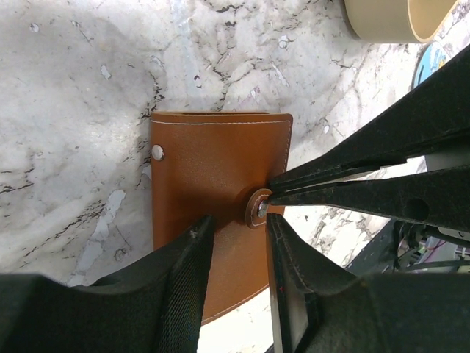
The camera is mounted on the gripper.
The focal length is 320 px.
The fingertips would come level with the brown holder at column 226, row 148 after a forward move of 2.1 centimeters.
